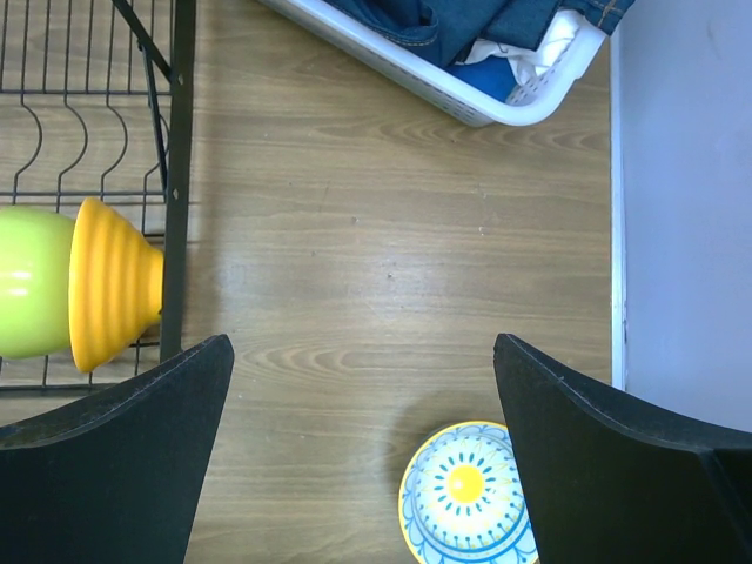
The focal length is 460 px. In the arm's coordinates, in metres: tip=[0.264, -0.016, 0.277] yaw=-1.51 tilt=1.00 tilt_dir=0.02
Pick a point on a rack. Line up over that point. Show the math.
Rack: pixel (98, 71)
Where the gripper would land: (355, 346)
Gap right in the image ≈ -0.235 m
Gap up in the image ≈ 0.253 m
Image right, in the arm's axes = (cos(yaw), sin(yaw)) = (cos(-1.51), sin(-1.51)) = (0.061, -0.998)
Image up, in the arm's axes = (-sin(yaw), cos(yaw)) = (0.998, 0.061)
Move = gap right × image right + gap up × image up = -0.235 × (0.061, -0.998) + 0.253 × (0.998, 0.061) = (0.238, 0.250) m
Goal = tip + move = (0.264, -0.016) + (0.238, 0.250) = (0.502, 0.234) m
Distance to move = √(0.238² + 0.250²) = 0.345 m
Lined up to begin with (within 0.02 m)? 0.345 ≥ 0.02, so no
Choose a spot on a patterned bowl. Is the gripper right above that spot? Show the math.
Patterned bowl: pixel (463, 511)
Where the gripper would land: (355, 346)
Gap right in the image ≈ 0.091 m
Gap up in the image ≈ -0.141 m
Image right, in the arm's axes = (cos(yaw), sin(yaw)) = (cos(-1.51), sin(-1.51)) = (0.061, -0.998)
Image up, in the arm's axes = (-sin(yaw), cos(yaw)) = (0.998, 0.061)
Move = gap right × image right + gap up × image up = 0.091 × (0.061, -0.998) + (-0.141) × (0.998, 0.061) = (-0.135, -0.099) m
Goal = tip + move = (0.264, -0.016) + (-0.135, -0.099) = (0.129, -0.115) m
Distance to move = √((-0.135)² + (-0.099)²) = 0.167 m
Lined up (within 0.02 m)? 0.167 ≥ 0.02, so no
